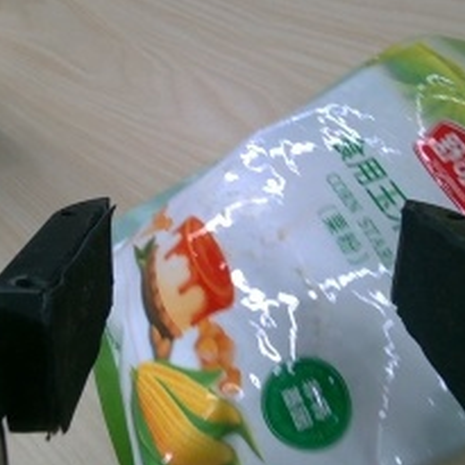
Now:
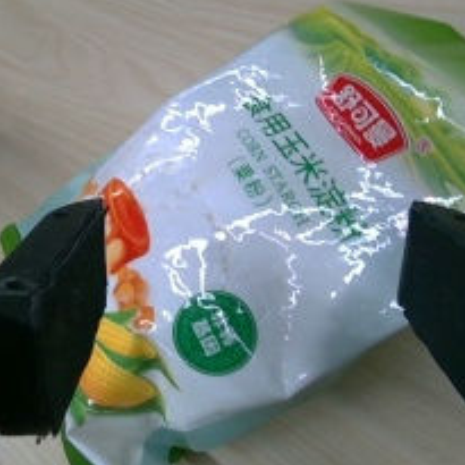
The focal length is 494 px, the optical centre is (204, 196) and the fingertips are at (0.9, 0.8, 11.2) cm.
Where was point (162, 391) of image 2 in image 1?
[240, 457]
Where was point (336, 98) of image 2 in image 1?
[437, 147]
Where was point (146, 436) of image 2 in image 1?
out of view
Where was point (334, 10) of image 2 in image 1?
[434, 47]
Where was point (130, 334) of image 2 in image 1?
[213, 397]
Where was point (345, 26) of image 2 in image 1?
[449, 67]
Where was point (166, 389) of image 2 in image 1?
[247, 456]
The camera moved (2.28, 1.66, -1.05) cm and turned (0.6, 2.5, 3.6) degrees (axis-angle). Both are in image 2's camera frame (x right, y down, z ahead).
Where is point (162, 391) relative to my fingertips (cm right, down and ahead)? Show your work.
Match in image 1: (240, 457)
Lens distortion: small
Without the rotation = (240, 457) rotated by (-0.6, -2.5, -3.6) degrees = (235, 461)
Shift in x = 235 - 162 = 73 px
Pixels from centre = 235 - 204 = 31 px
Depth = (focal length * move right - pixels from centre * move ahead) / shift = (494 * 2.28 - 31 * (-1.05)) / 73 = (1126.32 - (-32.55)) / 73 = 1158.87 / 73 = 15.9 cm
Right of the camera = (x - centre x) * depth / focal length = (162 - 204) * 15.9 / 494 = -1.4 cm
Down from the camera = (y - centre y) * depth / focal length = (391 - 196) * 15.9 / 494 = 6.3 cm
From the fingertips = (right, down, depth) - fingertips = (-1.4, 6.3, 15.9) - (0.9, 0.8, 11.2) = (-2.3, 5.5, 4.7) cm
Would the fingertips close on that exact spot? no
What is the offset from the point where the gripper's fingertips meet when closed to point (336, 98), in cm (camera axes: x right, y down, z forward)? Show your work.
Match in image 1: (437, 147)
Lens distortion: small
Without the rotation = (437, 147) rotated by (-0.6, -2.5, -3.6) degrees = (408, 140)
Shift in x = 408 - 336 = 72 px
Pixels from centre = 408 - 204 = 204 px
Depth = (focal length * move right - pixels from centre * move ahead) / shift = (494 * 2.28 - 204 * (-1.05)) / 72 = (1126.32 - (-214.2)) / 72 = 1340.52 / 72 = 18.6 cm
Right of the camera = (x - centre x) * depth / focal length = (336 - 204) * 18.6 / 494 = 5.0 cm
Down from the camera = (y - centre y) * depth / focal length = (98 - 196) * 18.6 / 494 = -3.7 cm
From the fingertips = (right, down, depth) - fingertips = (5.0, -3.7, 18.6) - (0.9, 0.8, 11.2) = (4.1, -4.5, 7.4) cm
Would the fingertips close on that exact spot? no
